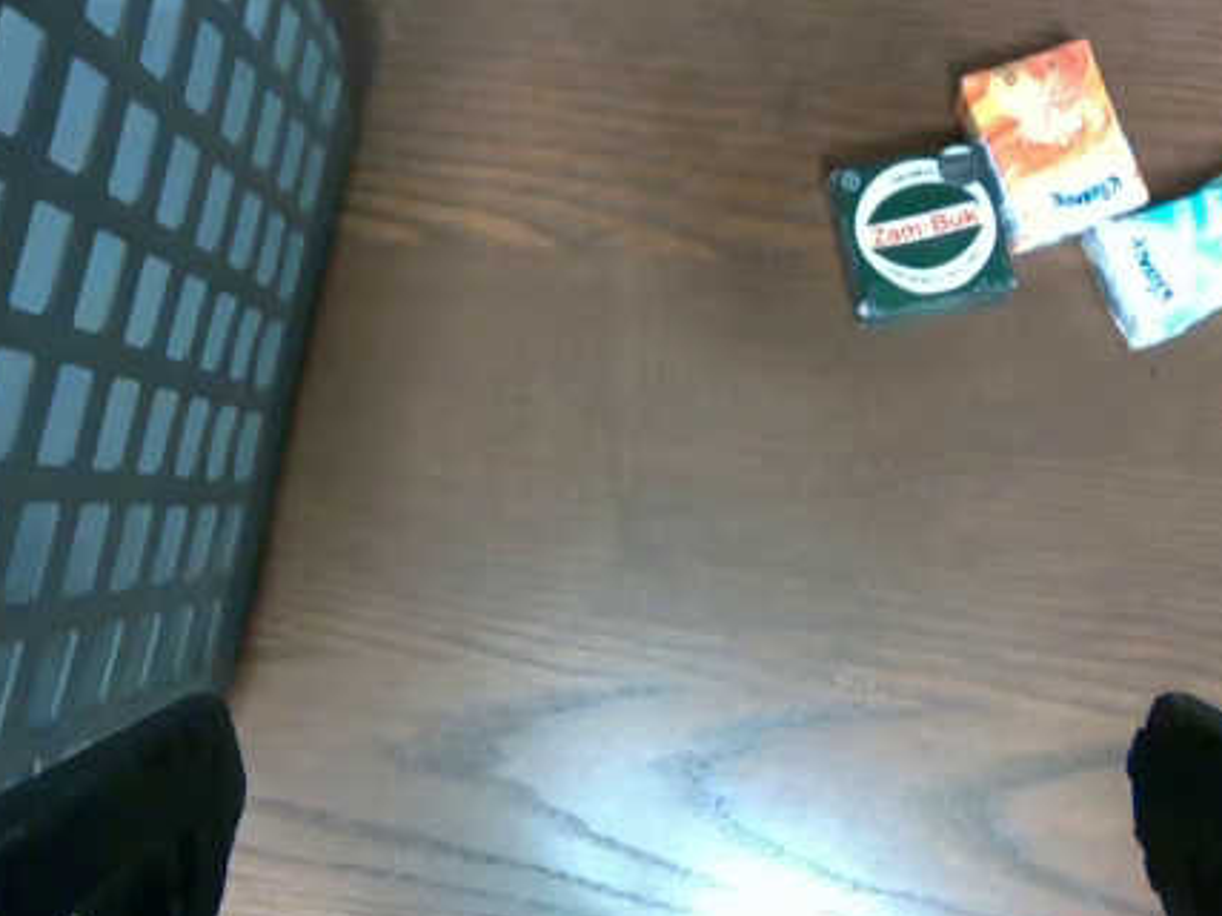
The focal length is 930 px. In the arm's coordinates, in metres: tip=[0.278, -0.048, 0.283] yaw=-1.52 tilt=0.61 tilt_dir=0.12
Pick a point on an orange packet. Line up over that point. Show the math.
Orange packet: at (1034, 104)
Going straight down, the gripper lands at: (705, 606)
Error right in the image ~ 0.130 m
Error up in the image ~ 0.201 m
Image right, in the arm's axes = (cos(yaw), sin(yaw)) = (cos(-1.52), sin(-1.52)) = (0.051, -0.999)
Image up, in the arm's axes = (-sin(yaw), cos(yaw)) = (0.999, 0.051)
Move = error right * image right + error up * image up = 0.130 * (0.051, -0.999) + 0.201 * (0.999, 0.051) = (0.207, -0.120) m
Goal = tip + move = (0.278, -0.048) + (0.207, -0.120) = (0.485, -0.168) m
Distance to move = sqrt(0.207**2 + (-0.120)**2) = 0.239 m
Lined up before the move (within 0.02 m)? 0.239 >= 0.02, so no
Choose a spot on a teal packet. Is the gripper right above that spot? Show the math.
Teal packet: at (1214, 247)
Going straight down, the gripper lands at: (705, 606)
Error right in the image ~ 0.194 m
Error up in the image ~ 0.139 m
Image right, in the arm's axes = (cos(yaw), sin(yaw)) = (cos(-1.52), sin(-1.52)) = (0.051, -0.999)
Image up, in the arm's axes = (-sin(yaw), cos(yaw)) = (0.999, 0.051)
Move = error right * image right + error up * image up = 0.194 * (0.051, -0.999) + 0.139 * (0.999, 0.051) = (0.149, -0.187) m
Goal = tip + move = (0.278, -0.048) + (0.149, -0.187) = (0.427, -0.235) m
Distance to move = sqrt(0.149**2 + (-0.187)**2) = 0.239 m
Lined up (within 0.02 m)? 0.239 >= 0.02, so no
